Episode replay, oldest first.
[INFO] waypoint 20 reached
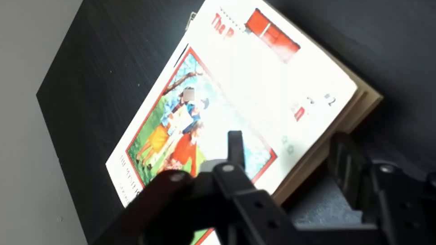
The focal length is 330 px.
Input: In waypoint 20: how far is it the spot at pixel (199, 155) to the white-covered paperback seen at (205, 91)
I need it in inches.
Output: ~1.7 inches
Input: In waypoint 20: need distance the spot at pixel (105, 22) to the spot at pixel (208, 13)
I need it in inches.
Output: ~8.1 inches
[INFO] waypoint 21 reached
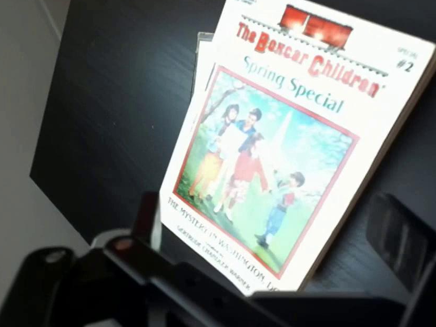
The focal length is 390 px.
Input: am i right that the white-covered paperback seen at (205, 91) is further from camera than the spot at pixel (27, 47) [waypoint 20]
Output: No
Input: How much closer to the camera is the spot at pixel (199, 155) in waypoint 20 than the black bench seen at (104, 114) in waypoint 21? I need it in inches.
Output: 7.1 inches
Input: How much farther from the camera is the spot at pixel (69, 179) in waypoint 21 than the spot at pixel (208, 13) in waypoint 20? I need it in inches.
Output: 9.1 inches
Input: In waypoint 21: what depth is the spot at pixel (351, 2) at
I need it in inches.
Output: ~10.1 inches
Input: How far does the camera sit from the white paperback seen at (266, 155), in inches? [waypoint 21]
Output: ~10.8 inches
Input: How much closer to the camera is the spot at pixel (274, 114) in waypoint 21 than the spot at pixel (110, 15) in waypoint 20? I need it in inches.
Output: 4.5 inches
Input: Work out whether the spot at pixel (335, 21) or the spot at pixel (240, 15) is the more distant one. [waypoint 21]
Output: The spot at pixel (240, 15)
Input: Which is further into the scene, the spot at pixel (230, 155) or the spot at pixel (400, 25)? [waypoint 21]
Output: The spot at pixel (230, 155)
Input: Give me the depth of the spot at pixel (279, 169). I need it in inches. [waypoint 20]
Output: ~7.1 inches
